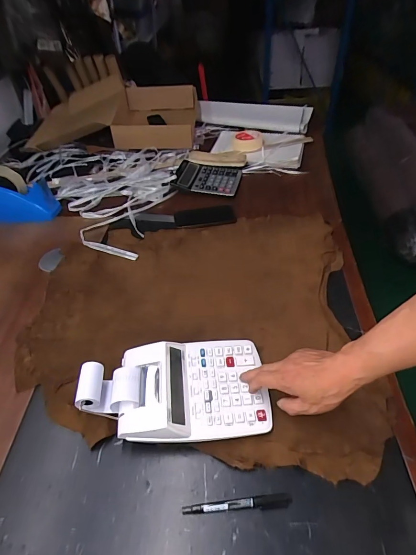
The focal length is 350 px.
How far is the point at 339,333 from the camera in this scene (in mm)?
624

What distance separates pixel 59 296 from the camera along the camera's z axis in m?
0.750

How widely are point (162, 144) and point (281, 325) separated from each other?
33.24 inches

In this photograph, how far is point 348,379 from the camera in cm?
42.9

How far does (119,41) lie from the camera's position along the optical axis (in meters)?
1.981

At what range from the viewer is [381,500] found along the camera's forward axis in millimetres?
447

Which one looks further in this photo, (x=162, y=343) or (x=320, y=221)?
(x=320, y=221)

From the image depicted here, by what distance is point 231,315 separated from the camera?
683 mm

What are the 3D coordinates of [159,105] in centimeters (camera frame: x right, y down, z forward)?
(-20.2, -72.2, 146.5)

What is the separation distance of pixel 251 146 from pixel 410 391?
92.7 cm

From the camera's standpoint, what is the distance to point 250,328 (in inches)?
25.52

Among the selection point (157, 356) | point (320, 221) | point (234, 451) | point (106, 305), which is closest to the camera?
point (234, 451)

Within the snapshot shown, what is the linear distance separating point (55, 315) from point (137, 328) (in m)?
0.187

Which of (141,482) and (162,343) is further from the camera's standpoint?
(162,343)

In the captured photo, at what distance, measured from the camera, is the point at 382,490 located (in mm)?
455

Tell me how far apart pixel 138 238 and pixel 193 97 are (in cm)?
84.9

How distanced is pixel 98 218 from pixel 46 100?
3.621ft

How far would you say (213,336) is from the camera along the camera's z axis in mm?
647

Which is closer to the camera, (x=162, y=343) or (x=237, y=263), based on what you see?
(x=162, y=343)

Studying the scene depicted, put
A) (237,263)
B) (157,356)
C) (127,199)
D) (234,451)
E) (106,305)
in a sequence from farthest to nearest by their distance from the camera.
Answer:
(127,199), (237,263), (106,305), (157,356), (234,451)

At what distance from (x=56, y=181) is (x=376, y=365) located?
1074 mm

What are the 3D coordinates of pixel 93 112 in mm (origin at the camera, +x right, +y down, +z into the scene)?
(-492, -709, 1493)

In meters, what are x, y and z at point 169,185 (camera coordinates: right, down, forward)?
(-0.111, -0.270, 1.019)
